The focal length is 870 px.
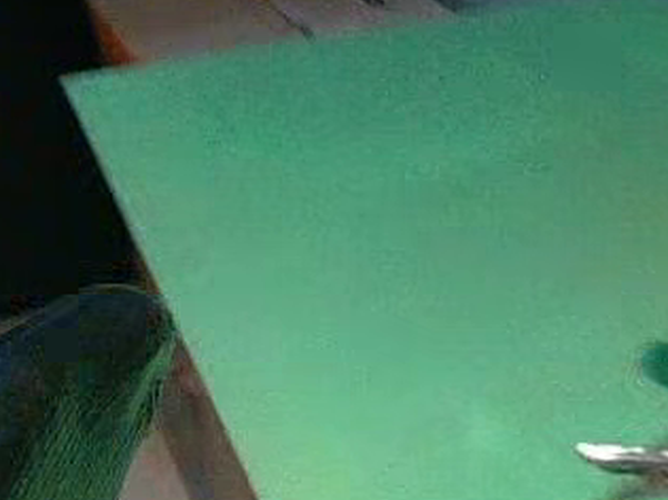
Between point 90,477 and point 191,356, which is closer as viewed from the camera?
point 90,477

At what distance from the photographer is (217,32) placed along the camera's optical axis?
78.7 centimetres

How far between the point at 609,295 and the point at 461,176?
0.11m

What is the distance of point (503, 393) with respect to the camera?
0.34 metres

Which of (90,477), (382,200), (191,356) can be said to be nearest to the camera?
(90,477)

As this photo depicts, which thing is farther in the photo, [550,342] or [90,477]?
[550,342]

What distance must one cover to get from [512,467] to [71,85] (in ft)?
1.12

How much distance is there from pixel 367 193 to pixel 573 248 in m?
0.10

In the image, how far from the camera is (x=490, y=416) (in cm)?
33.1

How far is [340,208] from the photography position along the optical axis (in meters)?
0.43

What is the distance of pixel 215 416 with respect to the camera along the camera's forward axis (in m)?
0.34

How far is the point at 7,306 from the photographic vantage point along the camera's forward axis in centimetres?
103.1

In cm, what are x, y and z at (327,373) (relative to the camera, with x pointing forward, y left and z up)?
(34.6, 0.2, -5.0)

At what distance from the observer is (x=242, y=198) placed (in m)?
0.43

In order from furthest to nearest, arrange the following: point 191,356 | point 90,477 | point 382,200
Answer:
1. point 382,200
2. point 191,356
3. point 90,477

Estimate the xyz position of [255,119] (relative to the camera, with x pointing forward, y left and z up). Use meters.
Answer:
(0.487, 0.044, 0.073)

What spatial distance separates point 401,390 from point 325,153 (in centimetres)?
16.7

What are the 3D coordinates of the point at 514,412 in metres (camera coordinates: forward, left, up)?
(0.333, -0.070, -0.063)

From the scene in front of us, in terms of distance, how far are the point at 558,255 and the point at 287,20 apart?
18.72 inches

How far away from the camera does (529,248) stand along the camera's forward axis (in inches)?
16.11

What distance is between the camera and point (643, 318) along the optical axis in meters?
0.37

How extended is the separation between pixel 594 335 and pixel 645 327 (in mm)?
25

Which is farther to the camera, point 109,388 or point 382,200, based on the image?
point 382,200
